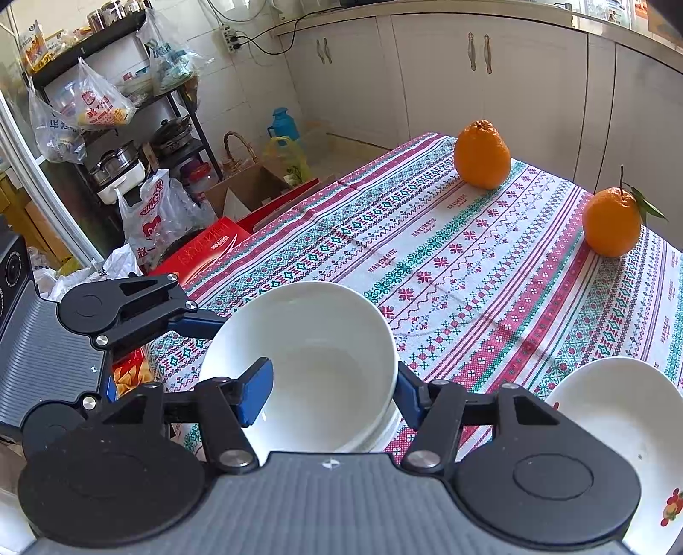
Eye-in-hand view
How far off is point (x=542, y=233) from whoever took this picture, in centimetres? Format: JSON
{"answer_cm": 31.1}
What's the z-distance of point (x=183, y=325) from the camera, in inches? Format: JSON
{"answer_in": 7.1}
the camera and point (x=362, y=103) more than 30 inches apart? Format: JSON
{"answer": true}
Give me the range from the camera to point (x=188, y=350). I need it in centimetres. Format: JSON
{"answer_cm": 32.0}
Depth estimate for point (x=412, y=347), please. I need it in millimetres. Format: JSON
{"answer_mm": 268}
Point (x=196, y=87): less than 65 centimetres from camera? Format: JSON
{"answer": false}
